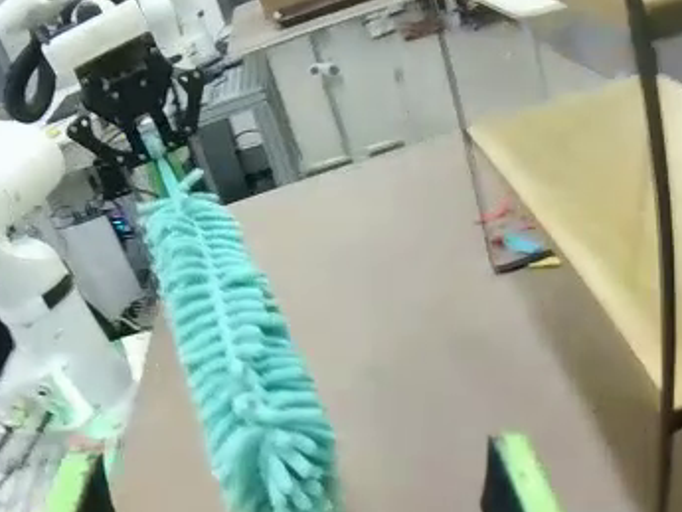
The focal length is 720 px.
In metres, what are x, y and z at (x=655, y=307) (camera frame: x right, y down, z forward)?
(0.169, 0.027, 0.356)

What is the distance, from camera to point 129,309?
257.8cm

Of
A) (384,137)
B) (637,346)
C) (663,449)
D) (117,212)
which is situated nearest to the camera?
(663,449)

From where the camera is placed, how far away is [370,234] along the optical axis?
34.36 inches

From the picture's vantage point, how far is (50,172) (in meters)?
0.879

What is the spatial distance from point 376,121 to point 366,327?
3133mm

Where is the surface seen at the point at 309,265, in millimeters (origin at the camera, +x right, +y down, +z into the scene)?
(-37, 12, 846)

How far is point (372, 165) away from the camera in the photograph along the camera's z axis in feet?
3.460

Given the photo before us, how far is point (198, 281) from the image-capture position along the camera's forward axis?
0.427 meters

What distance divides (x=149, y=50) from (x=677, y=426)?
0.488 meters

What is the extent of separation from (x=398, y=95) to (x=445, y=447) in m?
3.632

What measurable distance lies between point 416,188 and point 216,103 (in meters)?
1.433

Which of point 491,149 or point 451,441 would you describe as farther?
point 491,149

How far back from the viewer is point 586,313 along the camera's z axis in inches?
24.43

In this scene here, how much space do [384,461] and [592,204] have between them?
0.250 metres

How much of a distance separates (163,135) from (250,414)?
1.061 feet

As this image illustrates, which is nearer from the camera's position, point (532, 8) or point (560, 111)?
point (560, 111)

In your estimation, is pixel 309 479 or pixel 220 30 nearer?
pixel 309 479

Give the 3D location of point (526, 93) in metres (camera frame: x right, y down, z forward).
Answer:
(0.974, -0.833, 3.554)

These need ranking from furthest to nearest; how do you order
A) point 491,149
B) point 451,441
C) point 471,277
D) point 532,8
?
point 532,8 > point 471,277 > point 491,149 > point 451,441

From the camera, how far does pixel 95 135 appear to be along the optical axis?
59.7 cm

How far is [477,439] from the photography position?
1.754 feet

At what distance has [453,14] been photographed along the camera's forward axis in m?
5.416
